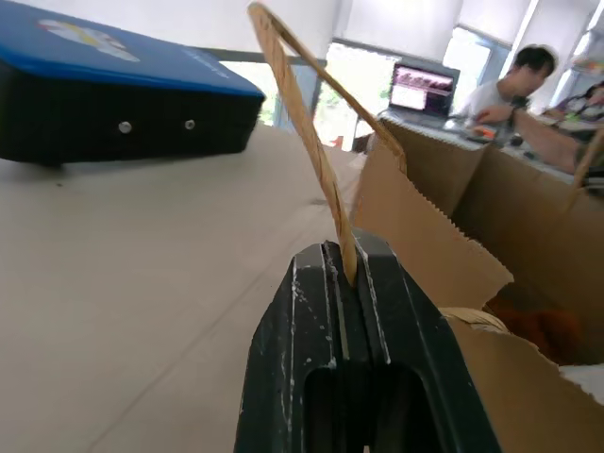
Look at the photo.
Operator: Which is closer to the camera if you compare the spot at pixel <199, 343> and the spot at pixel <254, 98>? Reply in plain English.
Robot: The closer one is the spot at pixel <199, 343>.
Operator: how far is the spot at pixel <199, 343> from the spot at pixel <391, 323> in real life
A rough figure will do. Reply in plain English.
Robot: Roughly 208 millimeters in a straight line.
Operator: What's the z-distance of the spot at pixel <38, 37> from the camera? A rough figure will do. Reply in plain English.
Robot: Estimated at 352 millimeters.
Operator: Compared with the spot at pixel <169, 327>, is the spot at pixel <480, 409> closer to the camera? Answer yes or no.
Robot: yes
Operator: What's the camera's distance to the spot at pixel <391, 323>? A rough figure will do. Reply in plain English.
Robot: 61 millimeters, roughly.
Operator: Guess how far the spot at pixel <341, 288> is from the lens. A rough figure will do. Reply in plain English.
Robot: Looks like 70 millimeters.
